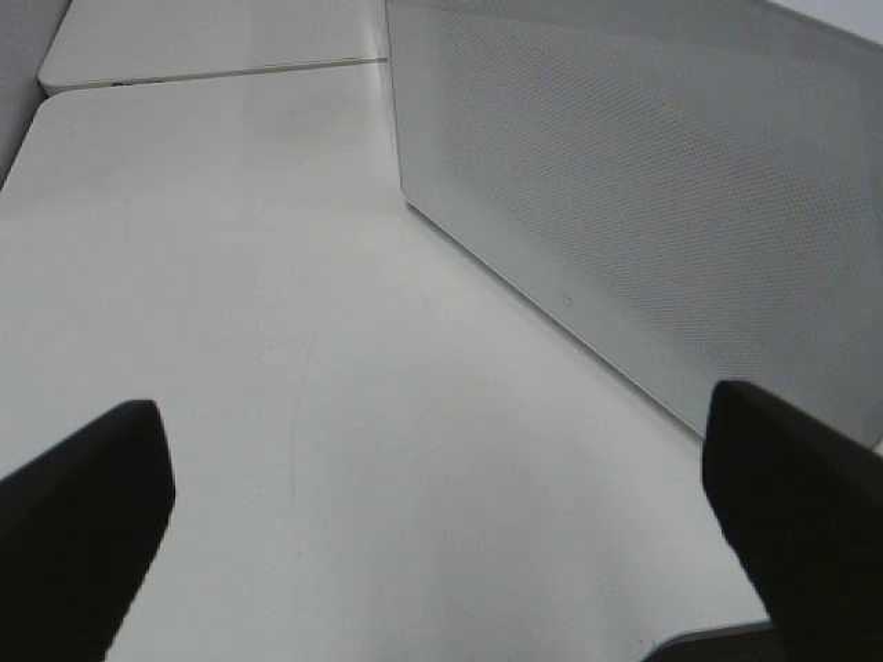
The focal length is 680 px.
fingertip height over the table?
25.8 cm.
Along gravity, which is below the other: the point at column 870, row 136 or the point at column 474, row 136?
The point at column 474, row 136.
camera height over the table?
37.0 cm.
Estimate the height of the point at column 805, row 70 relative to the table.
23.6 cm.
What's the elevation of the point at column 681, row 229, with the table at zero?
14.1 cm.
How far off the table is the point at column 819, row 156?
20.8 cm.
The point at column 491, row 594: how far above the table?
0.0 cm.
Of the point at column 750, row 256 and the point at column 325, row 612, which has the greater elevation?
The point at column 750, row 256.
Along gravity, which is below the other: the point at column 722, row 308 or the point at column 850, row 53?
The point at column 722, row 308.
